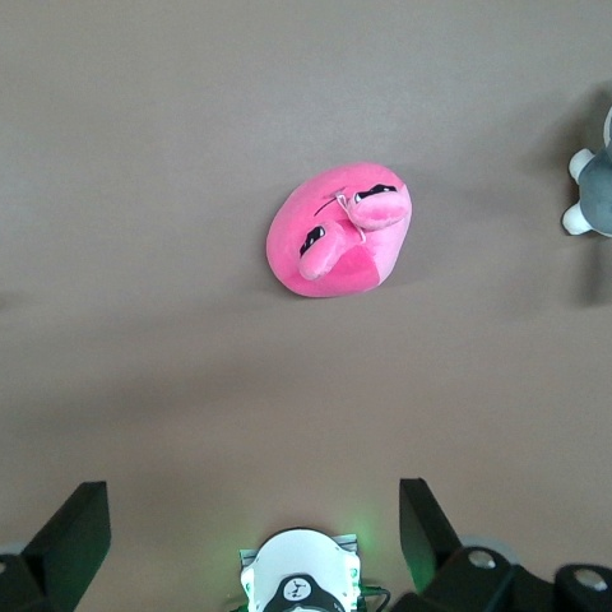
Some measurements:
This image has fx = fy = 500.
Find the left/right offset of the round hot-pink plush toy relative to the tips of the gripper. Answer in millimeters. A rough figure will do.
right: 63 mm
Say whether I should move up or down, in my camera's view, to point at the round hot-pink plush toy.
up
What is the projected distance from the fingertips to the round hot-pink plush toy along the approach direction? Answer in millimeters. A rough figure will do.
approximately 337 mm
